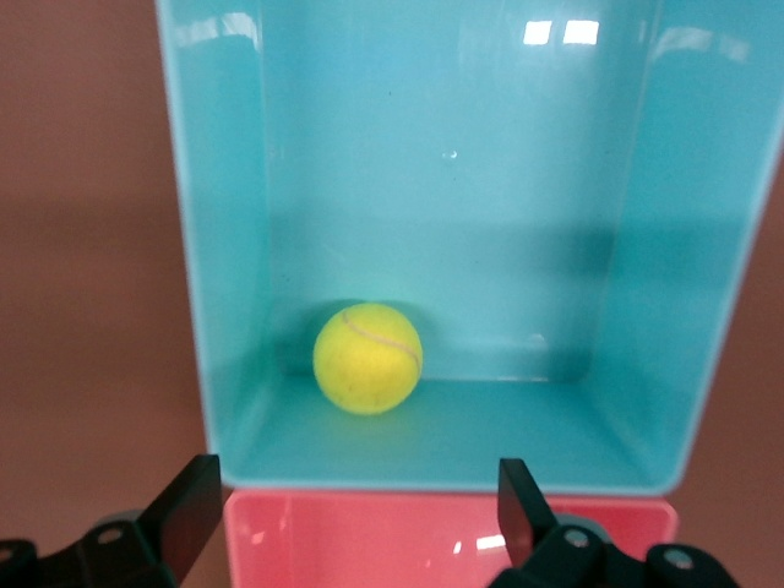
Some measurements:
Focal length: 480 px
> Which side of the frame should the arm head for if it wants to touch the blue bin at x=219, y=245: left or right?
Left.
> Is the part of the blue bin at x=219, y=245 lost if only the right half of the frame is kept?
Yes.
